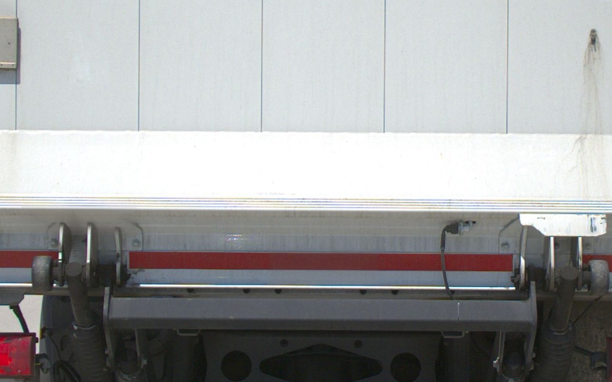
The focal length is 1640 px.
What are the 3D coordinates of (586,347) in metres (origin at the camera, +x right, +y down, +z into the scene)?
(0.99, 0.55, 5.79)

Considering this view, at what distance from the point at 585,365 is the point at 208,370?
137 centimetres

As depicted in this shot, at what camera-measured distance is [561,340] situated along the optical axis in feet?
19.1

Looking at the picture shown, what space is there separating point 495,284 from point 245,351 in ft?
2.93

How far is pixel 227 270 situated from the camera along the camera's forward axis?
465cm

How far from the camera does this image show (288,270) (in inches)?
183

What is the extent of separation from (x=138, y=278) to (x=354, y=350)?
0.84 m

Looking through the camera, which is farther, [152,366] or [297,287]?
[152,366]

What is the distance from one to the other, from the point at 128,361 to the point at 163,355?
0.16 metres

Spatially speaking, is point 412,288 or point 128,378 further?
point 128,378

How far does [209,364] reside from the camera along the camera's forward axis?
5299 mm

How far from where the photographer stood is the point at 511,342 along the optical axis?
696 cm

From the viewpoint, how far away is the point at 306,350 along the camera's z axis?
515cm

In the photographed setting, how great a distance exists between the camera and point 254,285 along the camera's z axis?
4690 millimetres

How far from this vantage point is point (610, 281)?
467 cm

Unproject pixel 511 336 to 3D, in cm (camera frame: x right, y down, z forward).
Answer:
(87, 61, 691)

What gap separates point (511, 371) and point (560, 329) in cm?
114

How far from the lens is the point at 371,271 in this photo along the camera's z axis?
4884mm

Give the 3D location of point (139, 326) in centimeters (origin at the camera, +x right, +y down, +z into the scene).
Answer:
(-71, 57, 698)

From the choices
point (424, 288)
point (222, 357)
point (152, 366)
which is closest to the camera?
point (424, 288)

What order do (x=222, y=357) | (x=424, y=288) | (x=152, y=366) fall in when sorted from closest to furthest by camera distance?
(x=424, y=288)
(x=222, y=357)
(x=152, y=366)

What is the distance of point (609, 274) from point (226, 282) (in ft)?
3.58

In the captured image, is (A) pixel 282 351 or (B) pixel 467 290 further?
(A) pixel 282 351
